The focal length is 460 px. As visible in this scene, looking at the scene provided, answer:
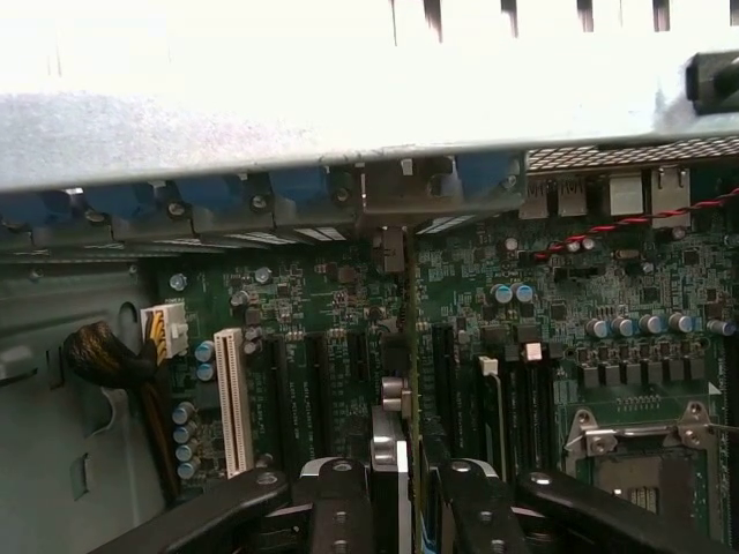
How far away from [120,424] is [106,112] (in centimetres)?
16.5

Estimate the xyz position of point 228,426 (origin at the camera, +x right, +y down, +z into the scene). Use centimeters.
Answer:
(-6.5, 6.7, 21.2)

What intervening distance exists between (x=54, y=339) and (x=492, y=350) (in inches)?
7.20

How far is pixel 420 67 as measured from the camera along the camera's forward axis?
7.0 centimetres

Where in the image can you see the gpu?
[412,382]

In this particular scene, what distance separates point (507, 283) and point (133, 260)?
0.581 ft

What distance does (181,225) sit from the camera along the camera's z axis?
0.369 ft

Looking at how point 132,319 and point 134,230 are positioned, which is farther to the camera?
point 132,319

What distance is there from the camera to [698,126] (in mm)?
72

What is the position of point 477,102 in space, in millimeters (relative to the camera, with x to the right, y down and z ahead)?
(17, -28, 71)

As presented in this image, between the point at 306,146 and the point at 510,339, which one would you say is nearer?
the point at 306,146

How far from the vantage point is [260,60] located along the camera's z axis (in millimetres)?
69

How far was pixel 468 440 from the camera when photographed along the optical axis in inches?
8.82

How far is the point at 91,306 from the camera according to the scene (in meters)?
0.180

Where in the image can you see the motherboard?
[601, 290]

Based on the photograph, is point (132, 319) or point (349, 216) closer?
point (349, 216)

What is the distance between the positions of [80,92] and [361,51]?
44mm

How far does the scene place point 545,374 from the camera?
0.219 metres

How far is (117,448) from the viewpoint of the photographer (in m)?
0.190
